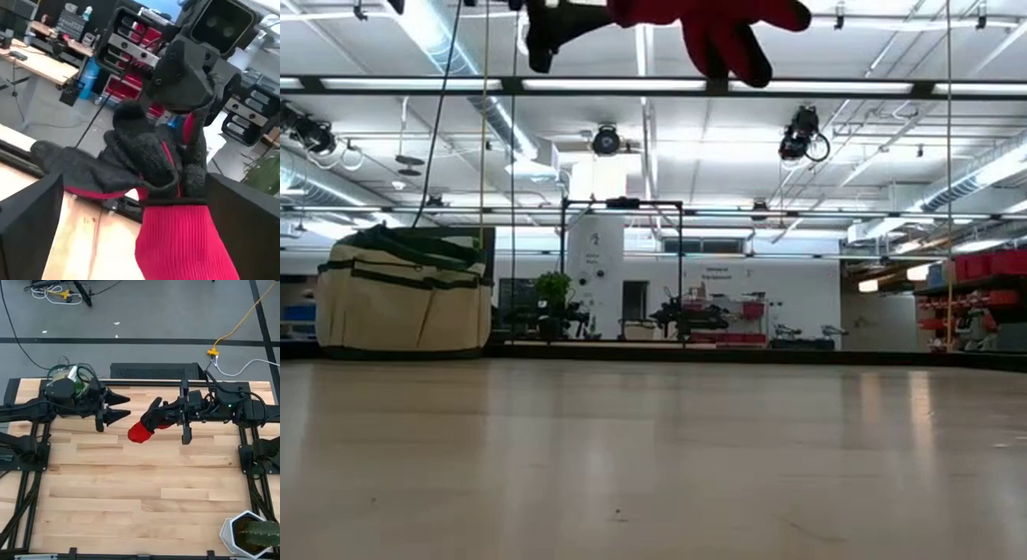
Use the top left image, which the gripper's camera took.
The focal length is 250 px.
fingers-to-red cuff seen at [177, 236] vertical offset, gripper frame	57 millimetres down
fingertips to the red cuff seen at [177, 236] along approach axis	35 millimetres
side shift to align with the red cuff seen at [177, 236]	31 millimetres to the right
